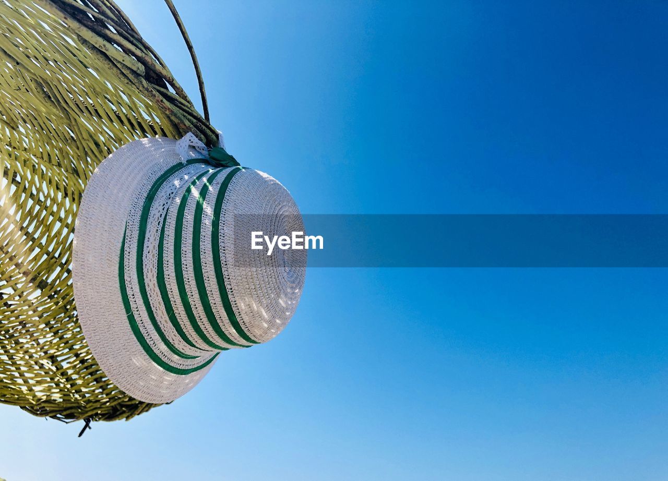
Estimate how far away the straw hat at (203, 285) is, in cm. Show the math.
Opposite edges: (161, 137), (161, 404)
Actual size: about 28.3 cm
Apparent size = 404 - 137 = 267 px
Focal length: about 460 px
Distance from the camera = focal length * actual size / apparent size = 460 * 28.3 / 267 = 48.8 cm
